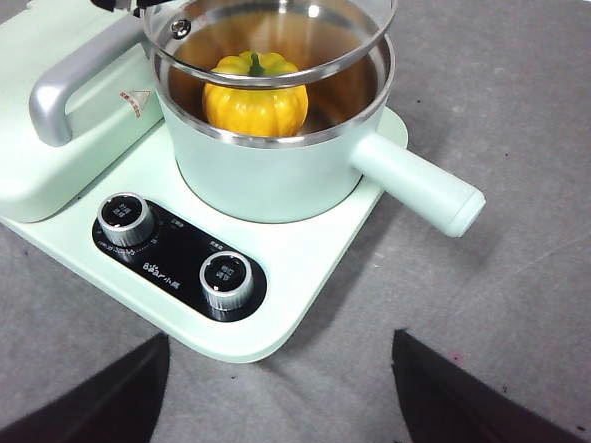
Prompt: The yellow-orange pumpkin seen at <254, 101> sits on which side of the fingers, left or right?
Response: Left.

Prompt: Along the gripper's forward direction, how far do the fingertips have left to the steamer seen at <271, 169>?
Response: Around 16.7 cm.

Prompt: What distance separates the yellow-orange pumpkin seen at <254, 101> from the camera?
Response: Around 32.4 cm.

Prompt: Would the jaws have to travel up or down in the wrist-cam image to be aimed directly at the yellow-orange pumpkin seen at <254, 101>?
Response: Up.

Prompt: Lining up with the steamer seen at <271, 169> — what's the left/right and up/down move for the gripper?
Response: Left 0.5 cm, up 1.2 cm.

